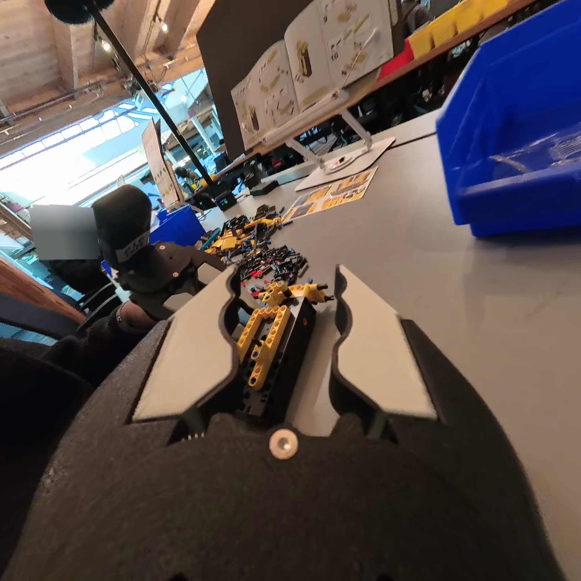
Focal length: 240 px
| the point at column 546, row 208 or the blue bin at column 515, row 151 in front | point at column 546, row 208 |
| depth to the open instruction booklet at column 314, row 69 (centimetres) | 42.4 |
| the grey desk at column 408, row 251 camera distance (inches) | 9.6 |
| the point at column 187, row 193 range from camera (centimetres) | 471.7 |
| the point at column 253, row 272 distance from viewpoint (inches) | 15.2 |
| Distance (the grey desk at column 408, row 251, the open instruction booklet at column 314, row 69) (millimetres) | 398 |
